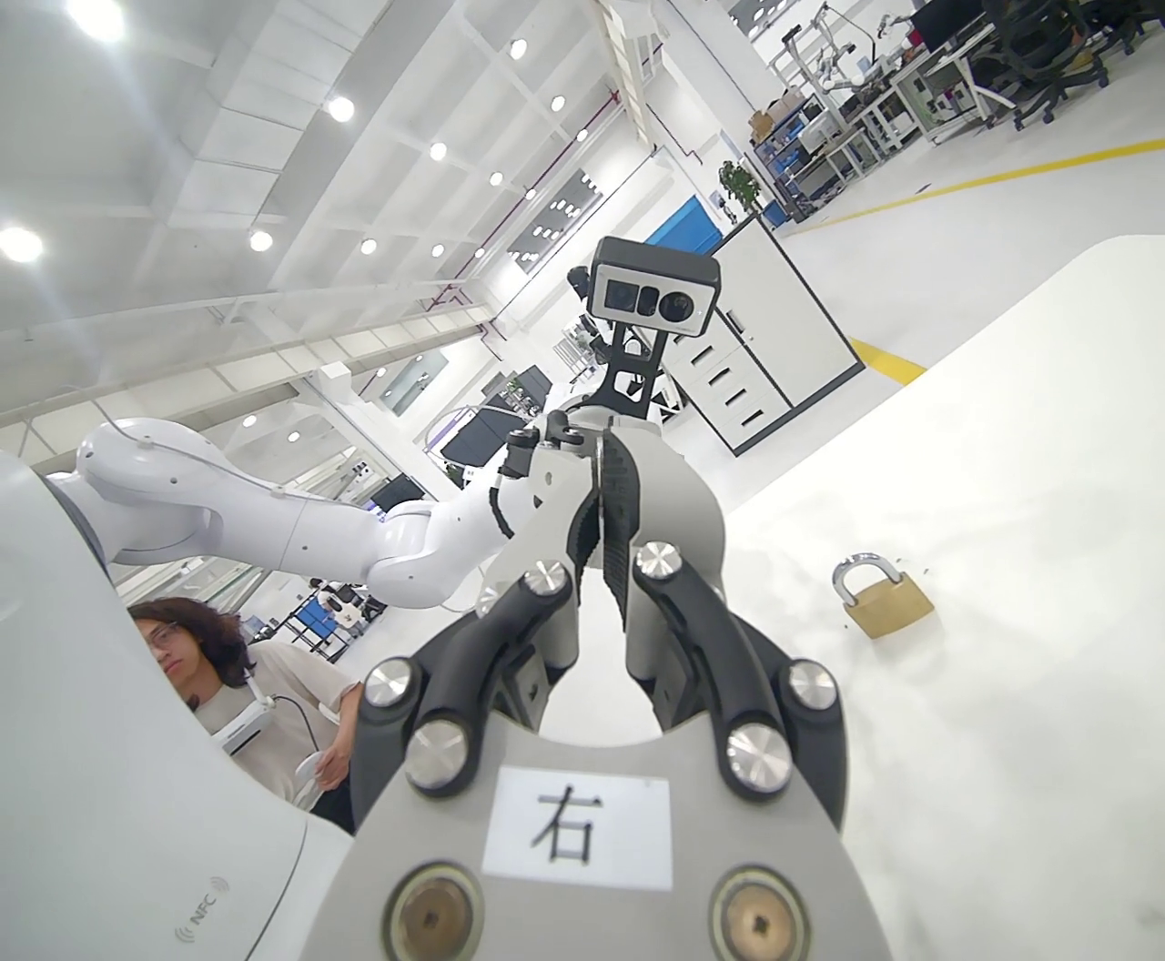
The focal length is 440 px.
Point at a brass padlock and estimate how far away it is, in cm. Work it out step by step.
Location: (886, 609)
Endpoints: (850, 616), (903, 572)
Size in the image = √((903 − 850)² + (616 − 572)²) = 69 px
Real size ≈ 4.2 cm
Distance from the camera = focal length × real size / size in the image = 440 × 4.2 / 69 = 26.8 cm
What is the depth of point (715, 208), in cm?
557.5
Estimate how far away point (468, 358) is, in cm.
580.4
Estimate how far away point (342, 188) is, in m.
3.900
